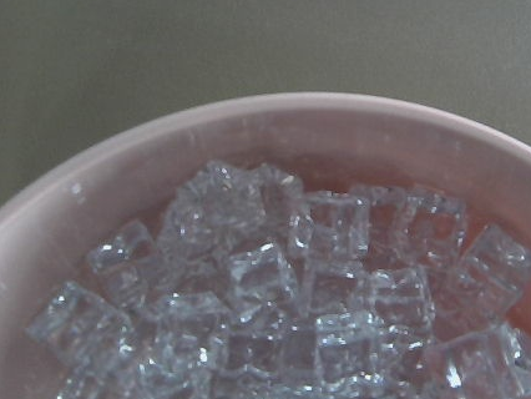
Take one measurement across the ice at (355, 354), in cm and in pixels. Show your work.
Actual span ~ 2.0 cm
Edges: (317, 356), (381, 354)
Apparent span = sqrt((381 - 317)**2 + (356 - 354)**2) = 64 px
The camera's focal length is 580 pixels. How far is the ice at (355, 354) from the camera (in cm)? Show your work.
Distance = focal length * actual span / apparent span = 580 * 2.0 / 64 = 18.1 cm
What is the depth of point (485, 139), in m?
0.137
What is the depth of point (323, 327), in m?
0.177
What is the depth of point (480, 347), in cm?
17.7
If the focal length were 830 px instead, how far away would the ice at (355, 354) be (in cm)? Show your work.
Distance = focal length * actual span / apparent span = 830 * 2.0 / 64 = 25.9 cm
